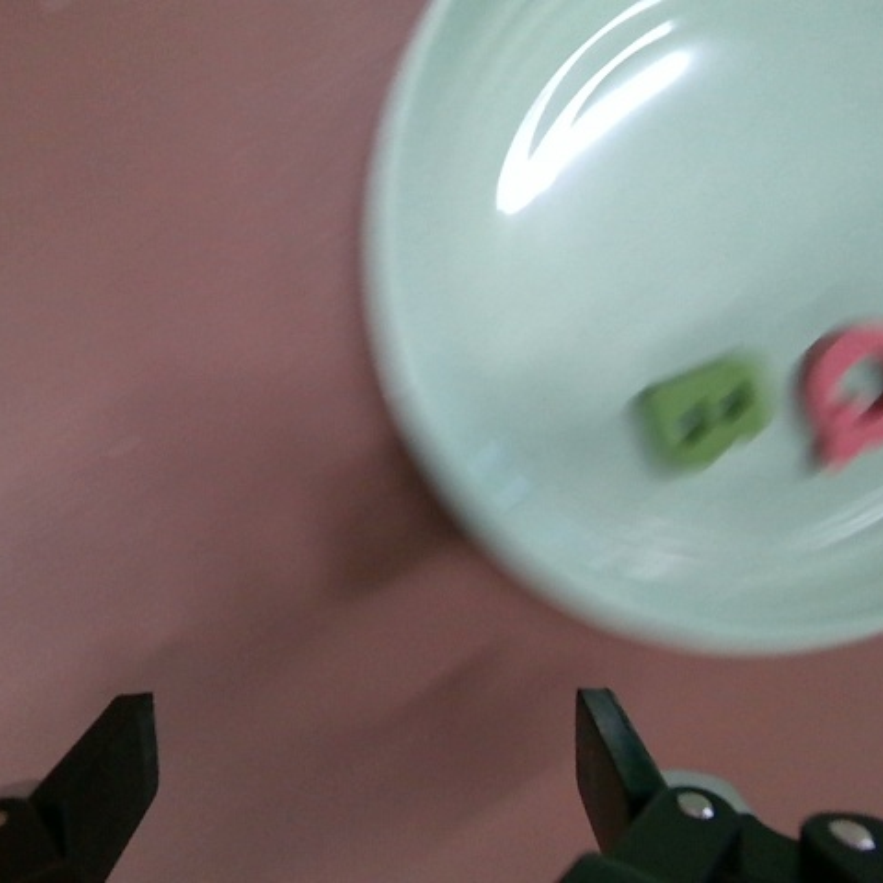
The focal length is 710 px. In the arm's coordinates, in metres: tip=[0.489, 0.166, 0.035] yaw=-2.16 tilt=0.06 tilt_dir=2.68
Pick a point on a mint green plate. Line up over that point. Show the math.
Mint green plate: at (626, 194)
Going straight down, the gripper lands at: (372, 631)
Offset right in the image ≈ 0.067 m
Offset up in the image ≈ 0.118 m
Image right, in the arm's axes = (cos(yaw), sin(yaw)) = (cos(-2.16), sin(-2.16)) = (-0.556, -0.831)
Image up, in the arm's axes = (-sin(yaw), cos(yaw)) = (0.831, -0.556)
Move = offset right * image right + offset up * image up = 0.067 * (-0.556, -0.831) + 0.118 * (0.831, -0.556) = (0.061, -0.121) m
Target = tip + move = (0.489, 0.166) + (0.061, -0.121) = (0.550, 0.045) m
Length of the move = sqrt(0.061^2 + (-0.121)^2) = 0.136 m
Already lined up (within 0.02 m)? 0.136 >= 0.02, so no
